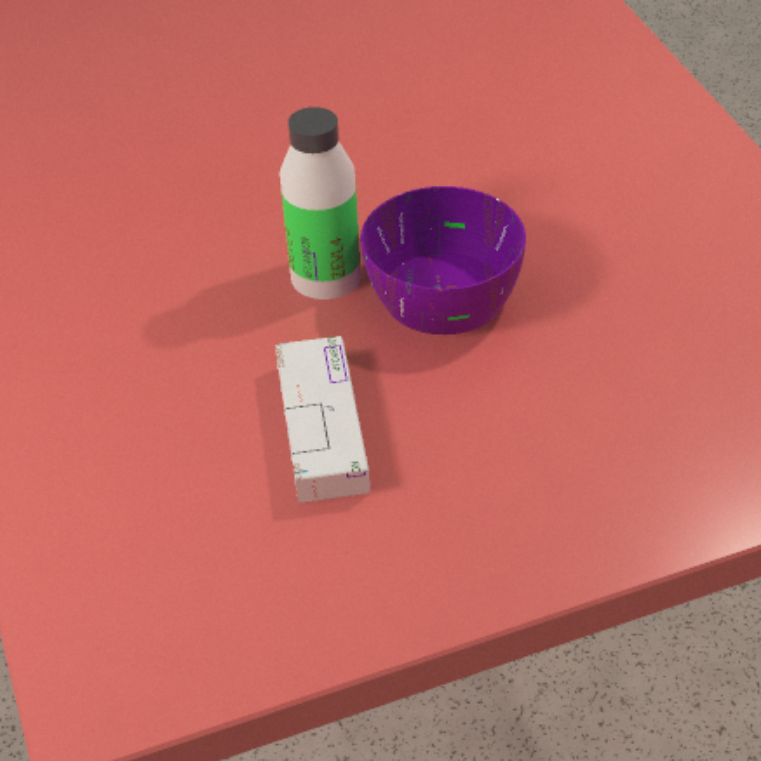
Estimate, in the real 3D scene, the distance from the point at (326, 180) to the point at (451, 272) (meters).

0.12 metres

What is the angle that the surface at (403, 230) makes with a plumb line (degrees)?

15°

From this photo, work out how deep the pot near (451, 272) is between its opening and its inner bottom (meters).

0.05 metres

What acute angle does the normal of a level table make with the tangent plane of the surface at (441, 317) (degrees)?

16°

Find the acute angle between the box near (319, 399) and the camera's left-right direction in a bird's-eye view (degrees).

81°

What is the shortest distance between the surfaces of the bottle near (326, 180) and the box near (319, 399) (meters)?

0.06 metres

